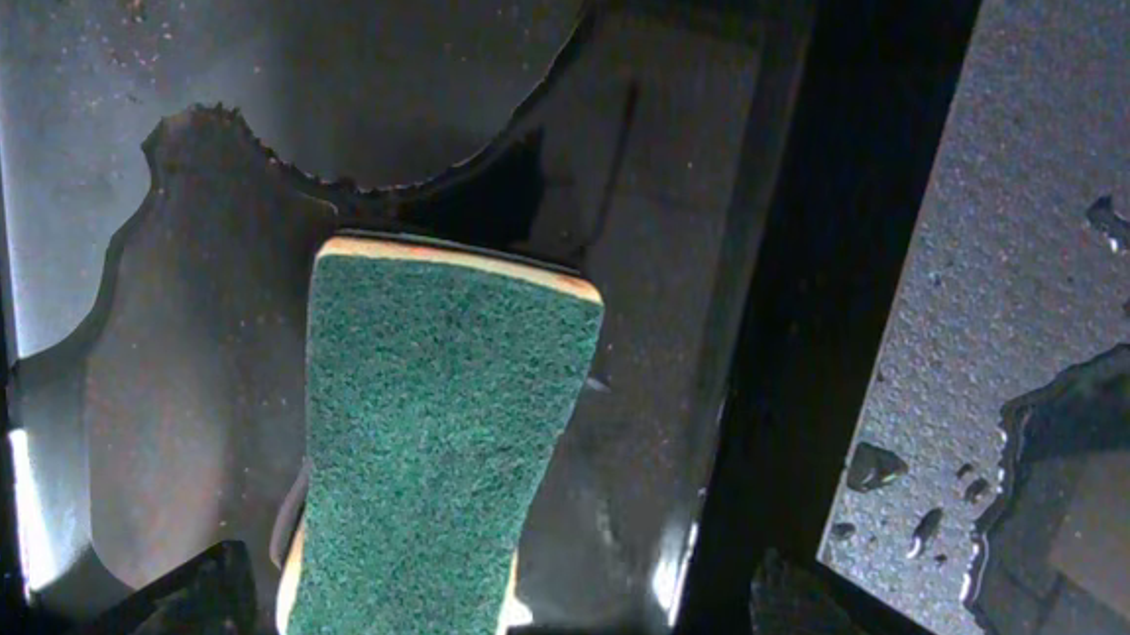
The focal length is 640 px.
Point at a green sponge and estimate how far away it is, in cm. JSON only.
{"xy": [451, 329], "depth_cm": 12.0}
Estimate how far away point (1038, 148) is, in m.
0.15
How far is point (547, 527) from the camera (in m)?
0.17
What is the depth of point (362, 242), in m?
0.12
